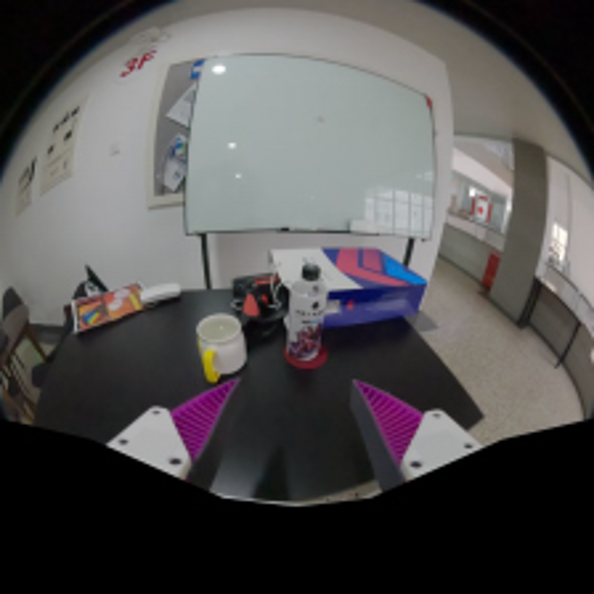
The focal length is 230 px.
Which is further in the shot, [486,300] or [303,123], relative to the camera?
[486,300]

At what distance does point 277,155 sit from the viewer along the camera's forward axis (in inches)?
31.49

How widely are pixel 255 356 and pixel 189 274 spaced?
1.140m

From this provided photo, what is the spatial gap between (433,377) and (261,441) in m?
0.374

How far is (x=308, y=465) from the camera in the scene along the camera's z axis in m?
0.265

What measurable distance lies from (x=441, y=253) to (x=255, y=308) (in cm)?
486.5

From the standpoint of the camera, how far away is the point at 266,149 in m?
0.783

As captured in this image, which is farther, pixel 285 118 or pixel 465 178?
pixel 465 178

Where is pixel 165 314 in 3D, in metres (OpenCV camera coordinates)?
(-0.354, 0.048, 0.551)

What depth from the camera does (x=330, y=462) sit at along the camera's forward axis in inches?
10.61

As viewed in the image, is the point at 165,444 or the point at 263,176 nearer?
the point at 165,444

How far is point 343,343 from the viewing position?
1.694 feet

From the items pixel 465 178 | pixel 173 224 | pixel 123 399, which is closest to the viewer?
pixel 123 399

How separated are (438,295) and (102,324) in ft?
10.332

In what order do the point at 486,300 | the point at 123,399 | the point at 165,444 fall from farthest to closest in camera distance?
the point at 486,300
the point at 123,399
the point at 165,444

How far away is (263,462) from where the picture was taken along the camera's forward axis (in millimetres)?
264

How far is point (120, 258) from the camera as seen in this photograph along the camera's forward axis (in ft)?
3.939

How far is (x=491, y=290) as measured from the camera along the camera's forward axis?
2.560 meters

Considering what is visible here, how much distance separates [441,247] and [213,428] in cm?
517.5

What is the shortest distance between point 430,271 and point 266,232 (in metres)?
1.577

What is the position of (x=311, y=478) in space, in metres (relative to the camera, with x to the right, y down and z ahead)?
(0.020, 0.253, 0.245)

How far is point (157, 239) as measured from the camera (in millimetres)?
1222

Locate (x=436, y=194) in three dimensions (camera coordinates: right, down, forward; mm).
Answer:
(1071, -782, 1427)
